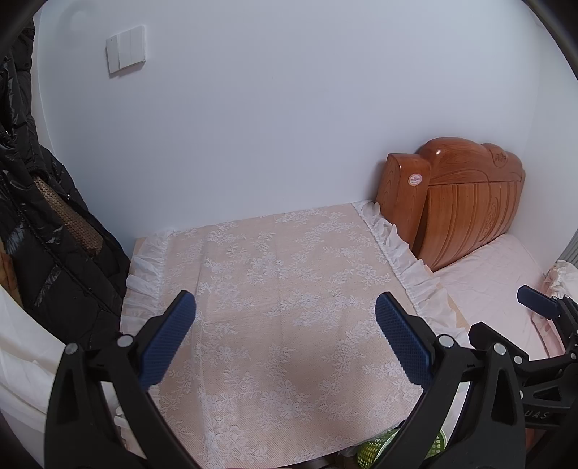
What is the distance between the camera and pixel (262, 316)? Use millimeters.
I'd estimate 408 millimeters.
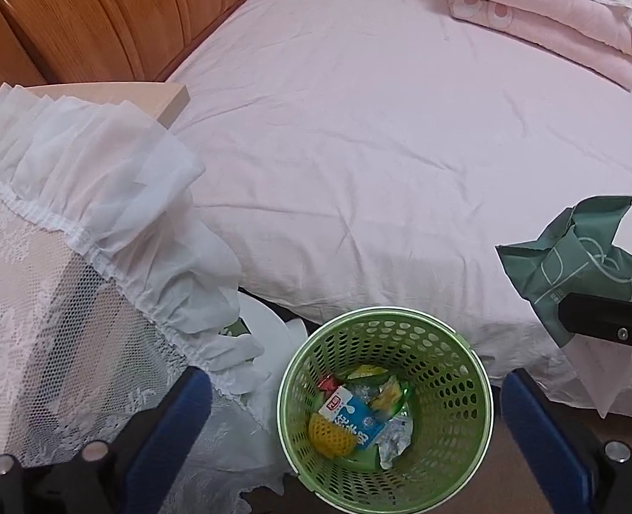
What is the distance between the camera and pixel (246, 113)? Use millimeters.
I'd estimate 661 millimeters.
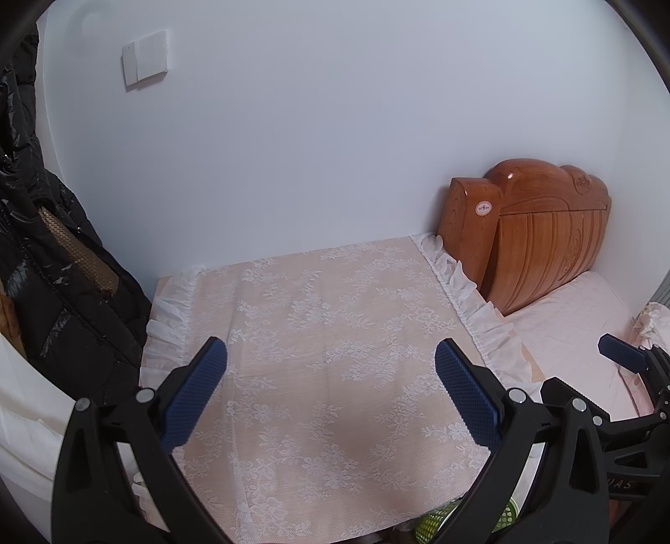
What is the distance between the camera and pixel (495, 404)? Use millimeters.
I'd estimate 62 millimeters.
